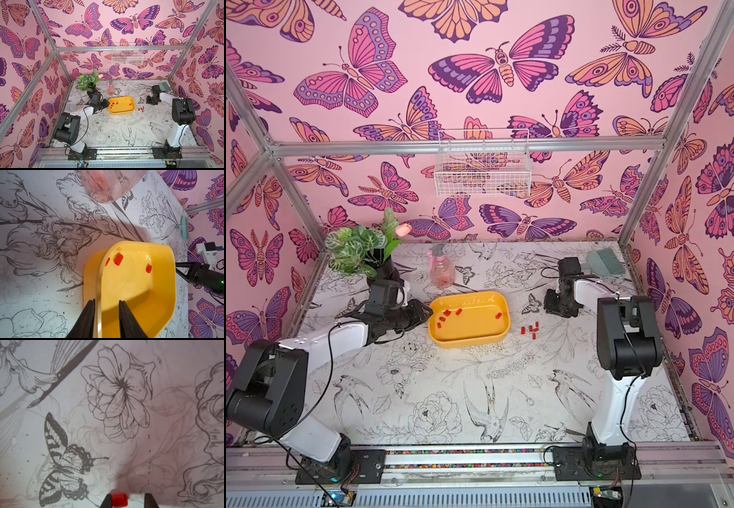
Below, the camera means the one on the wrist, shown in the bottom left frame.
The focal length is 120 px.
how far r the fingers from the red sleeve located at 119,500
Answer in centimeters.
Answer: 1.0cm
